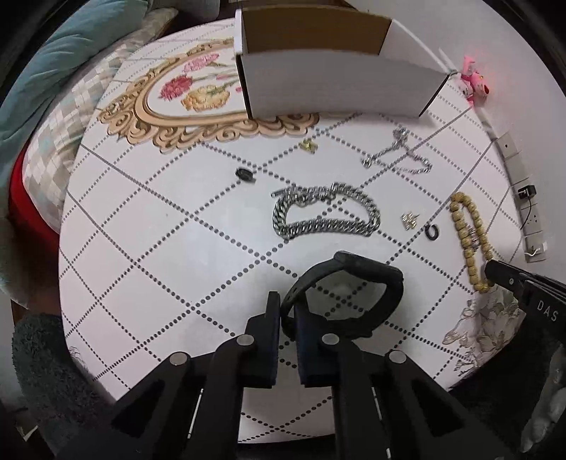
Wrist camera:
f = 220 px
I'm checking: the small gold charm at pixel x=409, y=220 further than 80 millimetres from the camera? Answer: yes
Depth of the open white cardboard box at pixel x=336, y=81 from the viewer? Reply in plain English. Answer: In this image, the depth of the open white cardboard box at pixel x=336, y=81 is roughly 14 centimetres.
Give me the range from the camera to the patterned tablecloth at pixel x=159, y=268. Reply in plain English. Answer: From the lens, the patterned tablecloth at pixel x=159, y=268 is about 15 centimetres away.
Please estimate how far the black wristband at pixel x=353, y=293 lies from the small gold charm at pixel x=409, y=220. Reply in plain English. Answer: Between the black wristband at pixel x=353, y=293 and the small gold charm at pixel x=409, y=220, the distance is 7 centimetres.
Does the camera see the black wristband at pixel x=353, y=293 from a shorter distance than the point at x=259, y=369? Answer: no
